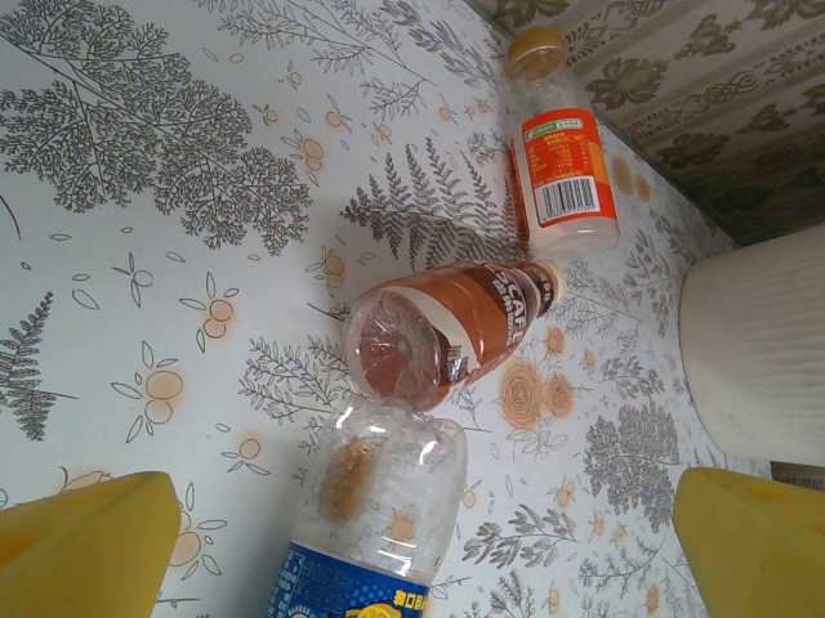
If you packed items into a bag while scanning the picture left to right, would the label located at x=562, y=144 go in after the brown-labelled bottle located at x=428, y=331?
yes
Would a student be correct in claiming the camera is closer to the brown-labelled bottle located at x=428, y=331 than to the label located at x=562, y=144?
yes
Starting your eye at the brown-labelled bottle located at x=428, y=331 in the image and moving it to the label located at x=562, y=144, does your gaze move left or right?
right
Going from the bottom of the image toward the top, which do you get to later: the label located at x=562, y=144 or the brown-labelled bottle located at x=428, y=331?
the label
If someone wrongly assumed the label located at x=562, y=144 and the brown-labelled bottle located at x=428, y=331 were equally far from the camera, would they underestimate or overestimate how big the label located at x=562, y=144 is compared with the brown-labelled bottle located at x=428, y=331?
underestimate
